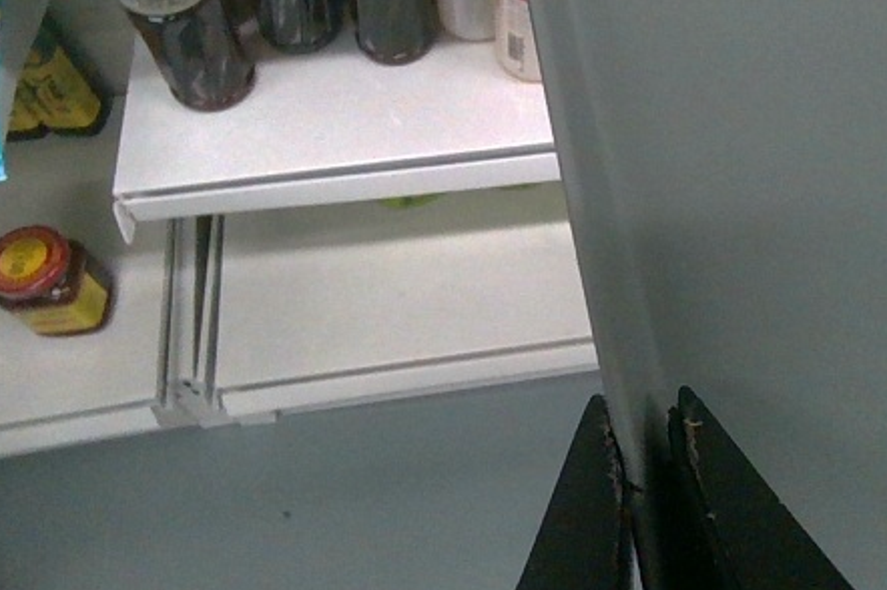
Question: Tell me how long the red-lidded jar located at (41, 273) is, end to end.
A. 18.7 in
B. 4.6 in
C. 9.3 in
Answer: B

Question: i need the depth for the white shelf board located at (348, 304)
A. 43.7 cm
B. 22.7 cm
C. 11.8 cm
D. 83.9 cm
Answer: D

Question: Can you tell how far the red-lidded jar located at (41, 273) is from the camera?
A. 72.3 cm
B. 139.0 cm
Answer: A

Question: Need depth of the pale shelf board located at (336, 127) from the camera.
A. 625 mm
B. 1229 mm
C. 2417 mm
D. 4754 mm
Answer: A

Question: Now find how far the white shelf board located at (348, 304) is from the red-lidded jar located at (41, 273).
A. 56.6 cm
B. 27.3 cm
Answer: B

